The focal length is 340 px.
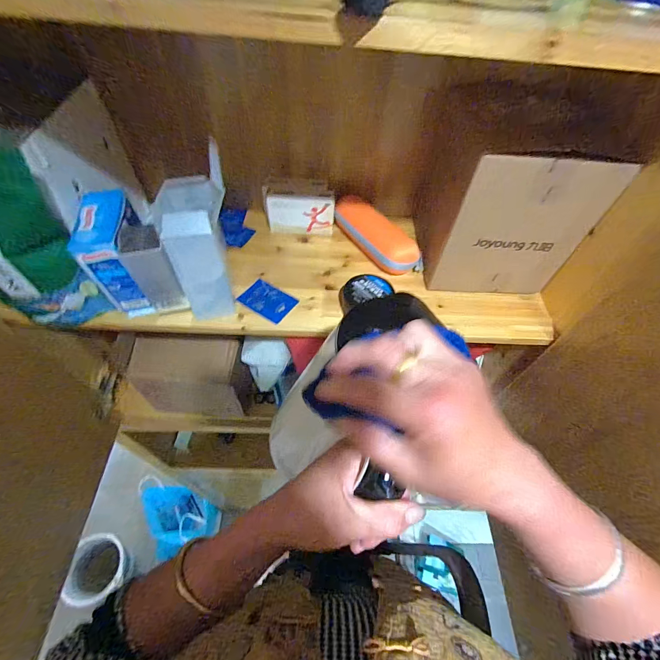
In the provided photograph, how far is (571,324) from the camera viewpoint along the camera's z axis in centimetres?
52.5

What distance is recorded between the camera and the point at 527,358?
0.639 metres

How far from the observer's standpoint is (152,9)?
0.241 meters

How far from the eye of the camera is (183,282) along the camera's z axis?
0.498 metres

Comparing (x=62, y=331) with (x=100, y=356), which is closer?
(x=62, y=331)

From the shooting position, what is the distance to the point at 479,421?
0.195m

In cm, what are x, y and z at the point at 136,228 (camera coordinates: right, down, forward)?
(-27.2, -14.4, 49.1)

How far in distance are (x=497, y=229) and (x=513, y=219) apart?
0.024 m

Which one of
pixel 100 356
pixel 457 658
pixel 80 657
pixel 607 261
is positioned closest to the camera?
pixel 457 658

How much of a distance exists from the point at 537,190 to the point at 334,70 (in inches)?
14.65

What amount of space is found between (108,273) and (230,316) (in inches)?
6.98

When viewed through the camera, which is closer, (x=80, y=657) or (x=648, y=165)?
(x=80, y=657)

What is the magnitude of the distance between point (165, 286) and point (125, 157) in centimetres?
27.1

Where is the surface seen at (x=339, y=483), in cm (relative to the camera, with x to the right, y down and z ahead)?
(0.8, 10.8, 24.1)

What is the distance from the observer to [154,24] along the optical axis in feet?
0.784

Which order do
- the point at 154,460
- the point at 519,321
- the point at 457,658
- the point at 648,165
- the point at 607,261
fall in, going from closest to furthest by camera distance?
the point at 457,658 < the point at 648,165 < the point at 607,261 < the point at 519,321 < the point at 154,460

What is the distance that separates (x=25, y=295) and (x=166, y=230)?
21.3cm

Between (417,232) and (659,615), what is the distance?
0.610 m

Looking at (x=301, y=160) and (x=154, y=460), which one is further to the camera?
(x=154, y=460)

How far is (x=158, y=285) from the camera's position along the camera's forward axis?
0.505m

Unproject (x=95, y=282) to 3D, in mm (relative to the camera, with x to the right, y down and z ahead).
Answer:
(-328, -66, 490)

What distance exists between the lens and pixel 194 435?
1290 mm

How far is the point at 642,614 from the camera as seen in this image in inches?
8.76
